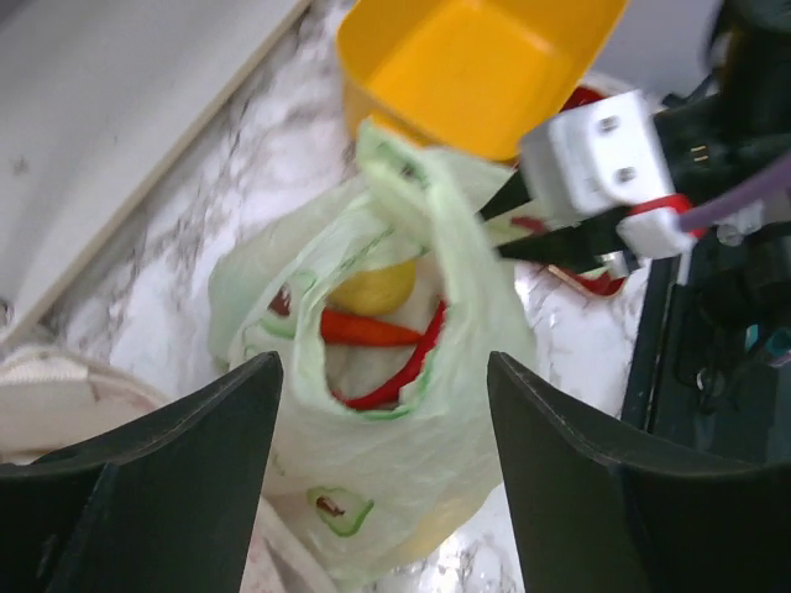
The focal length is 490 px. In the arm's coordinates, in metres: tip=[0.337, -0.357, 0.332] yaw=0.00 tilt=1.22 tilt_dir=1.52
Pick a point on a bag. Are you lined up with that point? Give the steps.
Bag: at (372, 487)
Where the gripper would land if it went straight down: (346, 437)
Gap right in the image: about 0.010 m
Gap up in the image: about -0.039 m
Image right, in the arm's axes = (cos(yaw), sin(yaw)) = (cos(0.00), sin(0.00)) = (1.000, 0.000)
Image up, in the arm's axes = (-sin(yaw), cos(yaw)) = (0.000, 1.000)
Move = gap right * image right + gap up * image up = 0.010 * (1.000, 0.000) + (-0.039) * (0.000, 1.000) = (0.010, -0.039) m
Target = tip + move = (0.337, -0.357) + (0.010, -0.039) = (0.347, -0.396) m
Length of the move = sqrt(0.010^2 + (-0.039)^2) = 0.040 m
Lined up (within 0.02 m)? 0.040 >= 0.02, so no
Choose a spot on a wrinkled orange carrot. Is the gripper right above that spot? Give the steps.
Wrinkled orange carrot: at (341, 328)
Where the gripper would land if it went straight down: (346, 437)
Gap right in the image: about -0.008 m
Gap up in the image: about 0.095 m
Image right, in the arm's axes = (cos(yaw), sin(yaw)) = (cos(0.00), sin(0.00)) = (1.000, 0.000)
Image up, in the arm's axes = (-sin(yaw), cos(yaw)) = (0.000, 1.000)
Move = gap right * image right + gap up * image up = -0.008 * (1.000, 0.000) + 0.095 * (0.000, 1.000) = (-0.008, 0.095) m
Target = tip + move = (0.337, -0.357) + (-0.008, 0.095) = (0.329, -0.262) m
Length of the move = sqrt((-0.008)^2 + 0.095^2) = 0.095 m
Lined up (within 0.02 m)? 0.095 >= 0.02, so no
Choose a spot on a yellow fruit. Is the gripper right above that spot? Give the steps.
Yellow fruit: at (372, 293)
Where the gripper would land if it went straight down: (346, 437)
Gap right in the image: about 0.017 m
Gap up in the image: about 0.117 m
Image right, in the arm's axes = (cos(yaw), sin(yaw)) = (cos(0.00), sin(0.00)) = (1.000, 0.000)
Image up, in the arm's axes = (-sin(yaw), cos(yaw)) = (0.000, 1.000)
Move = gap right * image right + gap up * image up = 0.017 * (1.000, 0.000) + 0.117 * (0.000, 1.000) = (0.017, 0.117) m
Target = tip + move = (0.337, -0.357) + (0.017, 0.117) = (0.354, -0.240) m
Length of the move = sqrt(0.017^2 + 0.117^2) = 0.118 m
Lined up (within 0.02 m)? 0.118 >= 0.02, so no
